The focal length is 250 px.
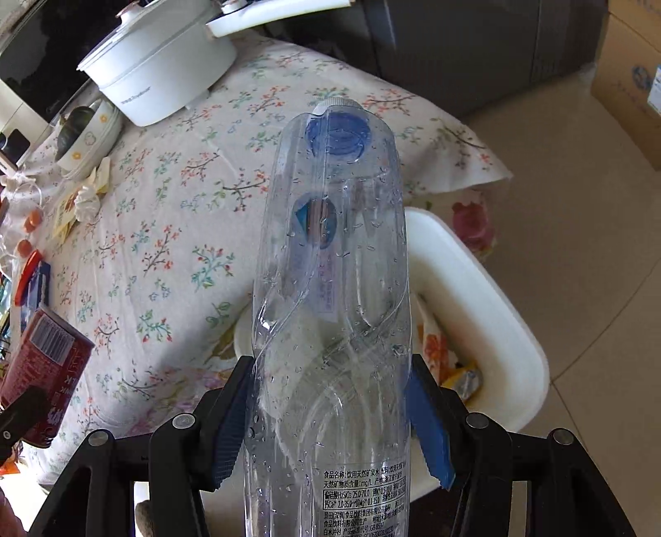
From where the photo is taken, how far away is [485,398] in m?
0.306

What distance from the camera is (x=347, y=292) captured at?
0.099 metres

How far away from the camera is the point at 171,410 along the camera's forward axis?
0.317 m

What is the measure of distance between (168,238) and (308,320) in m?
0.240

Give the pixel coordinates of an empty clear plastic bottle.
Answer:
[335, 269]

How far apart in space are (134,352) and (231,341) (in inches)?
4.01

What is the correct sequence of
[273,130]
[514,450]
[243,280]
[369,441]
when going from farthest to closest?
[273,130]
[243,280]
[369,441]
[514,450]

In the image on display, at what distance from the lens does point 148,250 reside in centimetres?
27.4

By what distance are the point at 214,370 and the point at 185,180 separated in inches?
8.79

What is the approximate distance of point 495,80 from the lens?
1.562 ft

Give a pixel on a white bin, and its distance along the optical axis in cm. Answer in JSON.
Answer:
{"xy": [475, 289], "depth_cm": 24.0}

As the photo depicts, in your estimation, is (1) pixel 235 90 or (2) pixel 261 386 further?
(1) pixel 235 90

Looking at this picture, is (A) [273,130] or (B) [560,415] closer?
(A) [273,130]

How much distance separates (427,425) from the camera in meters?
0.077

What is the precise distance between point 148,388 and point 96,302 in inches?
5.56

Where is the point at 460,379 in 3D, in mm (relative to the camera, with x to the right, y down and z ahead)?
(159, 126, 322)

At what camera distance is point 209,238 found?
25.1cm

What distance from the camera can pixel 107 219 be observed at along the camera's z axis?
1.077 ft

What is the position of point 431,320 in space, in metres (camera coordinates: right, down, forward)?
(0.124, 0.054, 0.349)
